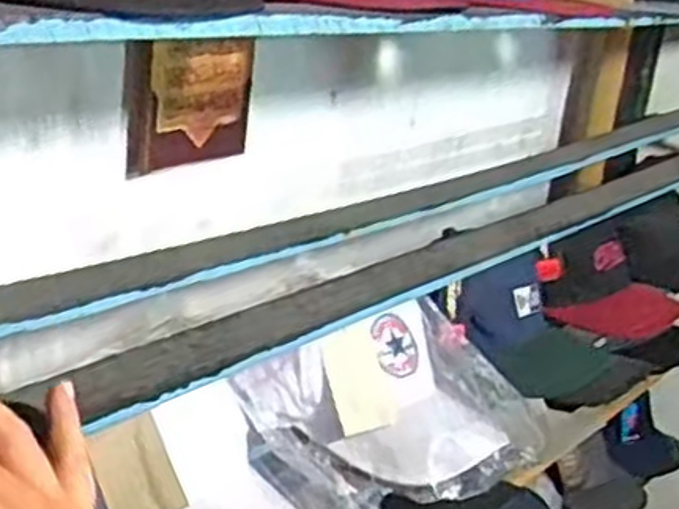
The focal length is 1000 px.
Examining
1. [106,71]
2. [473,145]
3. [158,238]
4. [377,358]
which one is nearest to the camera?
[377,358]

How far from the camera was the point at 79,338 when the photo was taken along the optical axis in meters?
0.919

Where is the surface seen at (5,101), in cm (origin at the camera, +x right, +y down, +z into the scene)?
(-27.6, -12.6, 82.4)

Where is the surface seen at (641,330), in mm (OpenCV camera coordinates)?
(340, 85, 1130)

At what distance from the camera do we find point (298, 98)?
1.095 m

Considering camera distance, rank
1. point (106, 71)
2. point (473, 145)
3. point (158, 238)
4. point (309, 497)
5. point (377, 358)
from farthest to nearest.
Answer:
point (473, 145)
point (158, 238)
point (106, 71)
point (377, 358)
point (309, 497)

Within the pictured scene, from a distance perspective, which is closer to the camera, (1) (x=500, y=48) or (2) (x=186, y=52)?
(2) (x=186, y=52)

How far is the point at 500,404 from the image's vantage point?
836 millimetres

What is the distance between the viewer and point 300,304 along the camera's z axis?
0.613 meters

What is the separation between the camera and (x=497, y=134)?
146.2cm

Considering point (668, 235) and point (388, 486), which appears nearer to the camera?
point (388, 486)

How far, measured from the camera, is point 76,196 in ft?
3.001

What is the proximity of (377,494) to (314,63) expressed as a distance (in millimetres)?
546

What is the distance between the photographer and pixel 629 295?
44.09 inches

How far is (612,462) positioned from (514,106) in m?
0.554

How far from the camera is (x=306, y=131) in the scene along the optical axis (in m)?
1.128

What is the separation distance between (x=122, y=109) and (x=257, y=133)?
188 millimetres

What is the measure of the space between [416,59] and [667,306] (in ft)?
1.375

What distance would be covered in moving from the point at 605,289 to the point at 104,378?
0.723 meters

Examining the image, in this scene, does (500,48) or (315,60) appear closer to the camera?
(315,60)

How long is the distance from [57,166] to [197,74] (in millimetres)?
164

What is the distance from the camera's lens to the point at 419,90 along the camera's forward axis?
127.1 cm

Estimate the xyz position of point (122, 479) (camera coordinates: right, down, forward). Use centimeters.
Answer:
(-13.1, 13.6, 60.3)
